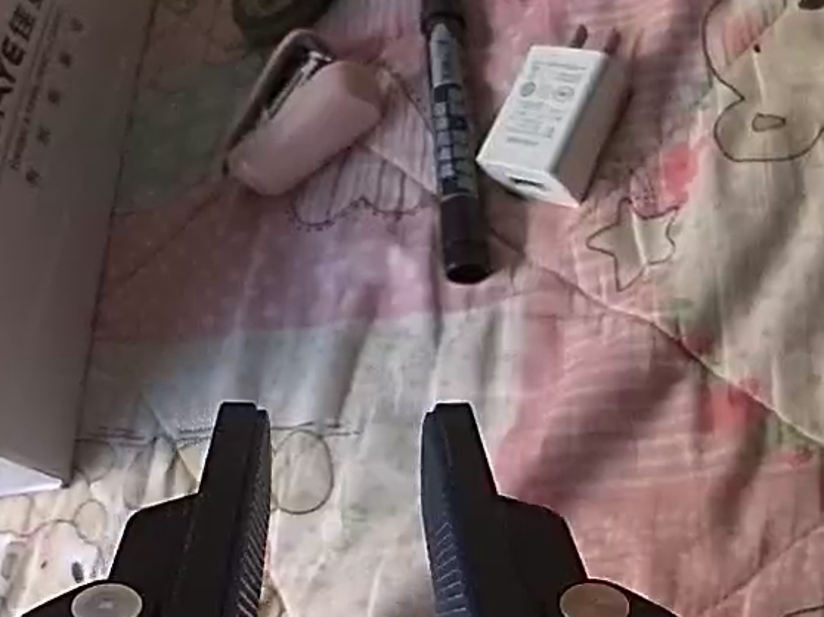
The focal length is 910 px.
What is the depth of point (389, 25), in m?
0.35
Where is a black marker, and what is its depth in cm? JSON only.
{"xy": [443, 14], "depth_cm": 31.9}
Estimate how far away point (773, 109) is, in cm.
23.3
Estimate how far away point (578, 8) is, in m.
0.29
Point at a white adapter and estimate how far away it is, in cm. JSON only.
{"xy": [542, 146], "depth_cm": 25.5}
